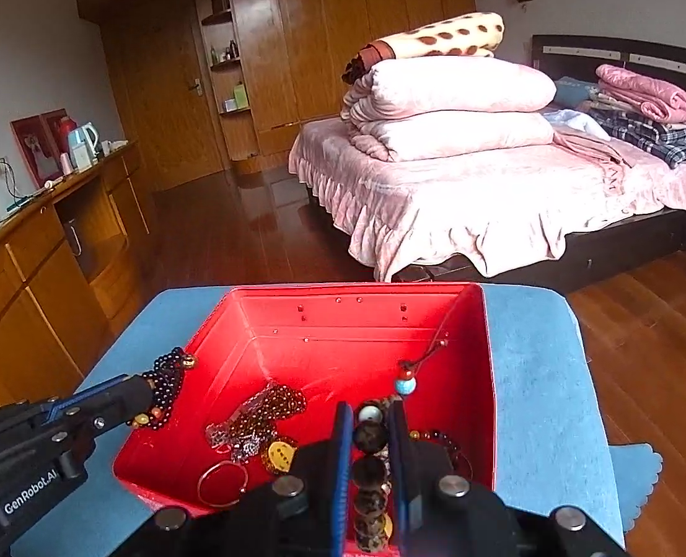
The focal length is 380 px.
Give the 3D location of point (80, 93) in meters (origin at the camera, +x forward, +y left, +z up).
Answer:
(2.328, 2.177, 1.594)

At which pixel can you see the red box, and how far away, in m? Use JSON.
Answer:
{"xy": [307, 342], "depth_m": 0.394}

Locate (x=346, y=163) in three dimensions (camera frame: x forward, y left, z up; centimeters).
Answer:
(130.8, -0.9, 40.8)

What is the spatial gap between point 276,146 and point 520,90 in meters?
2.571

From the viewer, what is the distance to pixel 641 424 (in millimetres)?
684

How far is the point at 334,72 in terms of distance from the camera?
3.042 meters

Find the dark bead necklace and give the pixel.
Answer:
[168, 377]

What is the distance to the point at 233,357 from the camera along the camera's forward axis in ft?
1.236

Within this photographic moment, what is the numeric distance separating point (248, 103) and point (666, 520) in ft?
11.977

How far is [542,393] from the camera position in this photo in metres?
0.281

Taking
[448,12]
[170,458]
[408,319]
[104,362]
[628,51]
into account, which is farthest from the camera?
[448,12]

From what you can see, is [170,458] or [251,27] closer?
[170,458]

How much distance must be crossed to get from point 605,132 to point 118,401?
1649 millimetres

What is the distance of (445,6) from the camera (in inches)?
113.81

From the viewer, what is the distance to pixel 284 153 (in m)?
3.308

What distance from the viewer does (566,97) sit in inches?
74.94

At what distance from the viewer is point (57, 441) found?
0.096m

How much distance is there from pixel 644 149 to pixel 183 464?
173.5cm

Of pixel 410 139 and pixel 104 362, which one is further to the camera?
pixel 410 139
